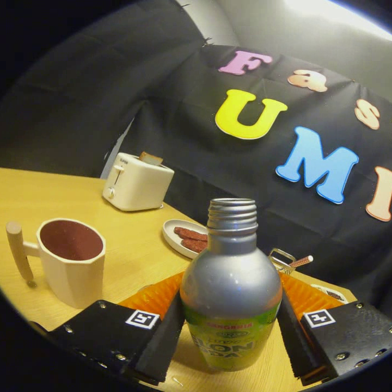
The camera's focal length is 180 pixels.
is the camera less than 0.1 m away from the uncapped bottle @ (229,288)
yes

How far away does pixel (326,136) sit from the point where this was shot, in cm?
Looks like 58.9 cm.

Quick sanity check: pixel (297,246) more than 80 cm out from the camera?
no

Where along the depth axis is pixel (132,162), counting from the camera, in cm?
The depth is 45.5 cm.

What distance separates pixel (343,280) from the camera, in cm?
Pixel (343,280) sits about 50.0 cm away.

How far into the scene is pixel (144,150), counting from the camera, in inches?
Its depth is about 34.9 in.

